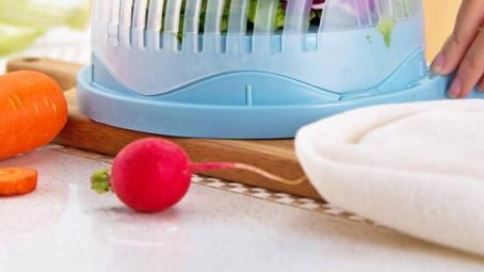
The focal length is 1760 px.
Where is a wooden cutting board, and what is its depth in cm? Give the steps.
Position in the image: (192, 145)
Edges: (6, 68), (320, 196)
Size in pixels = √((320 − 6)² + (196 − 68)²) = 339 px
Real size ≈ 18.3 cm
Depth = focal length × real size / size in pixels = 1760 × 18.3 / 339 = 95.0 cm
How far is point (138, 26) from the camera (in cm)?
98.9
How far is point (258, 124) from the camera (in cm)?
95.0
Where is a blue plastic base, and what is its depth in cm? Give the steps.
Position in the image: (228, 114)
Edges: (87, 114), (481, 95)
Size in pixels = √((481 − 87)² + (114 − 95)²) = 394 px
Real size ≈ 21.5 cm
Depth = focal length × real size / size in pixels = 1760 × 21.5 / 394 = 96.0 cm
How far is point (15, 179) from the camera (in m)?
0.91
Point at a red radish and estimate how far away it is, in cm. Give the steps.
Position in the image: (159, 174)
Edges: (91, 178), (304, 178)
Size in pixels = 304 − 91 = 213 px
Real size ≈ 10.6 cm
Depth = focal length × real size / size in pixels = 1760 × 10.6 / 213 = 87.6 cm
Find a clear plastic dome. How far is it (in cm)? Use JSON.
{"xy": [236, 9], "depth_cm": 96.8}
